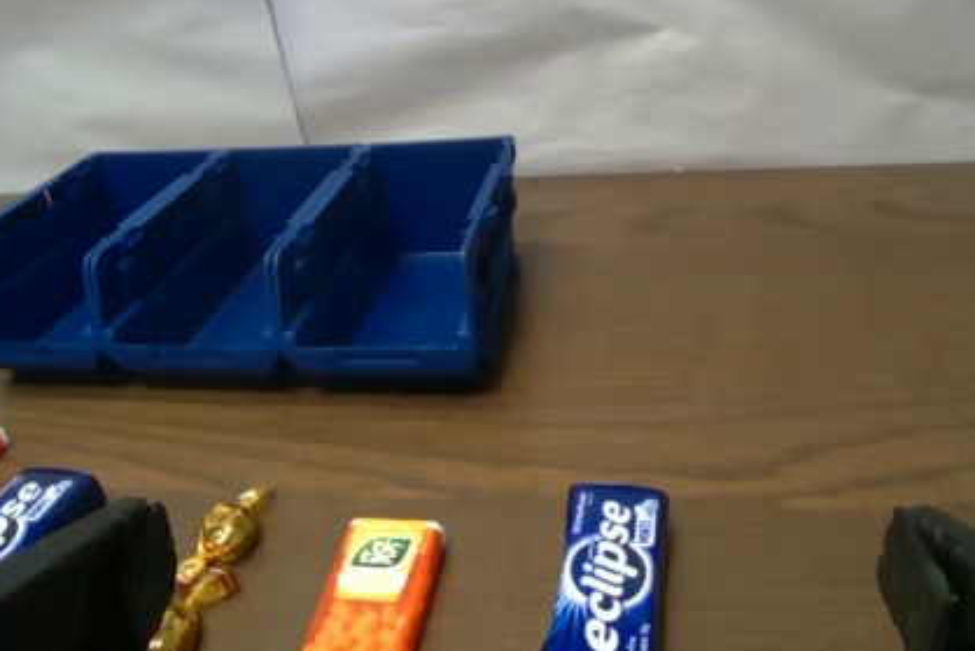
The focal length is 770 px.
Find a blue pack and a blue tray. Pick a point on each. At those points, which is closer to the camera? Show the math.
Blue pack: pixel (602, 642), depth ≈ 24.2 cm
Blue tray: pixel (313, 262), depth ≈ 40.3 cm
Compare the depths: 24.2 < 40.3
Closer: blue pack
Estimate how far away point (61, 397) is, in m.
0.42
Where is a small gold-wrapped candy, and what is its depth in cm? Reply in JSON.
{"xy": [173, 647], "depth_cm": 8.9}
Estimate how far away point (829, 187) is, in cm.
56.3
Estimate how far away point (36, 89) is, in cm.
64.2
